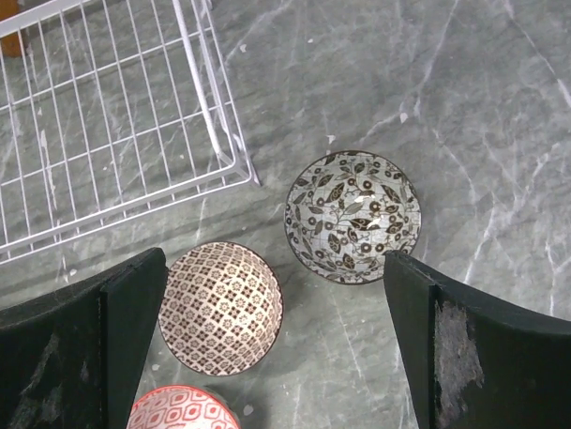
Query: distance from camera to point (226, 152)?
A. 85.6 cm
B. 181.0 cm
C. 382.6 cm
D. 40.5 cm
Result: D. 40.5 cm
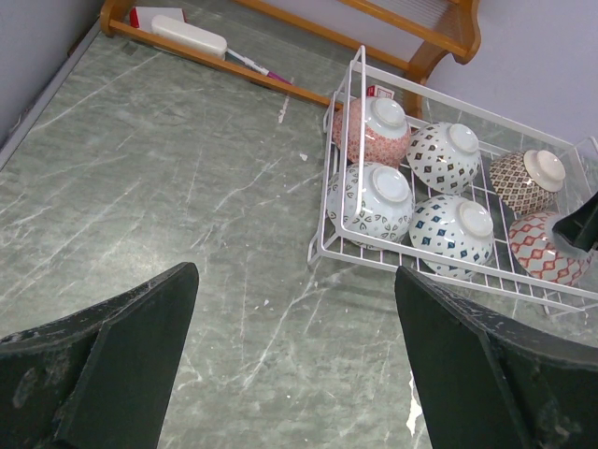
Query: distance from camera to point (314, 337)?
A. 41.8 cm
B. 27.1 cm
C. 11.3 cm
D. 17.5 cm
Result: A. 41.8 cm
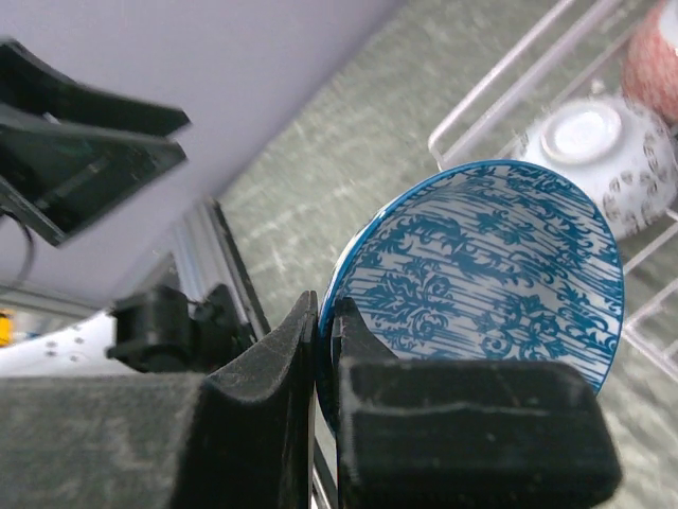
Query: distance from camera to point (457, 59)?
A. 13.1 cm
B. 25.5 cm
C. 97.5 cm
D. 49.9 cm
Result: D. 49.9 cm
